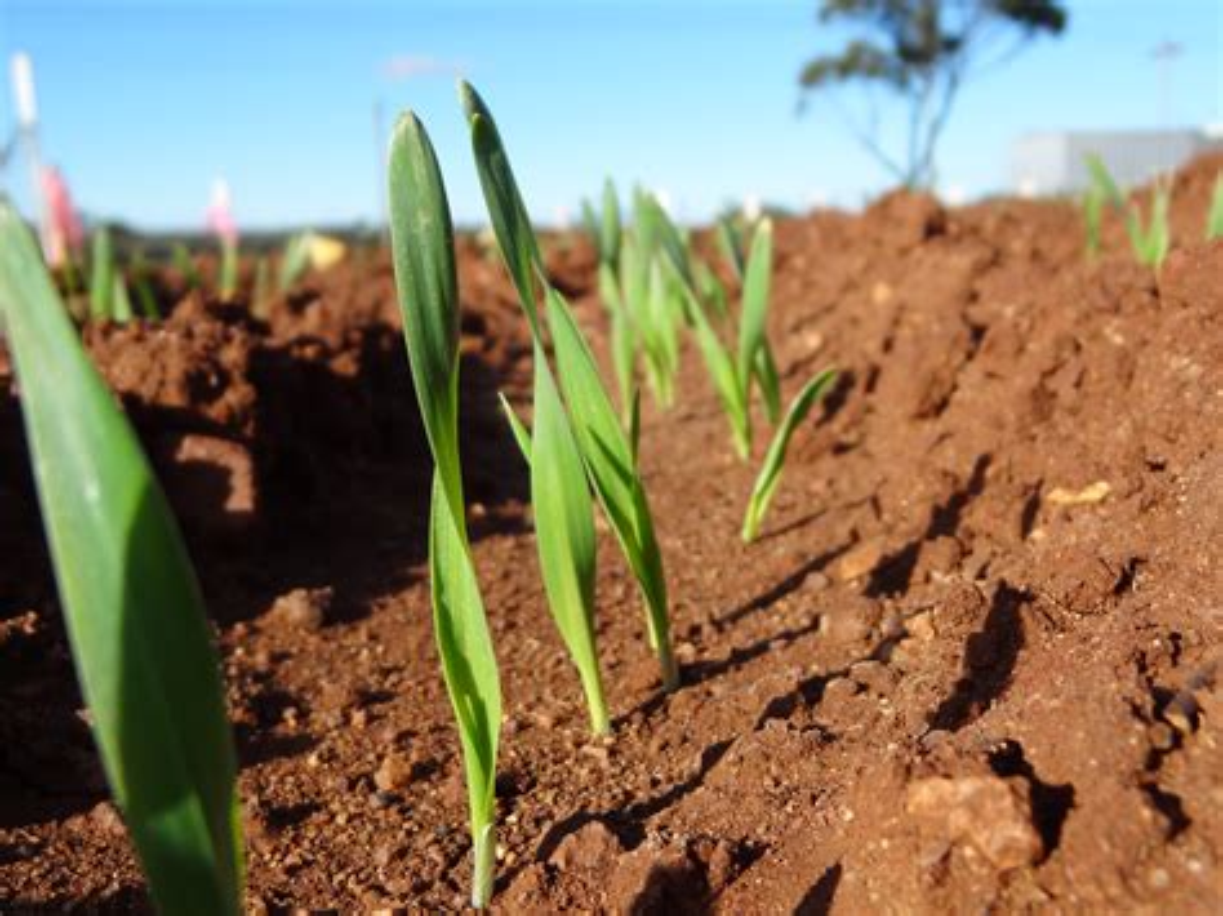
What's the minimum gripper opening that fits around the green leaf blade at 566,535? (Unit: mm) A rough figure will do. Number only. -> 9
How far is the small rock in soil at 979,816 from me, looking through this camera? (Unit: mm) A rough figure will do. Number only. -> 225
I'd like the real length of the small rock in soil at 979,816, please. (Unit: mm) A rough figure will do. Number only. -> 19
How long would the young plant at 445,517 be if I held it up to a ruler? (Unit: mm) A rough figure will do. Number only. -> 109
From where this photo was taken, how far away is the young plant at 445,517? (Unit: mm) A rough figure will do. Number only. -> 249
